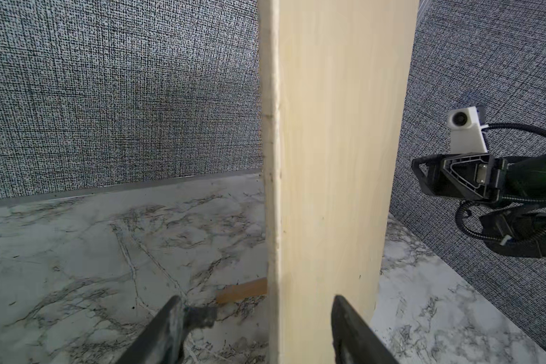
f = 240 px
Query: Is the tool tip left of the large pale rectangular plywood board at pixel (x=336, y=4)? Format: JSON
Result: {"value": true}
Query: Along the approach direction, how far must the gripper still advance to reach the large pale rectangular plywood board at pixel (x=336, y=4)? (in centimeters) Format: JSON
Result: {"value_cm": 7.5}
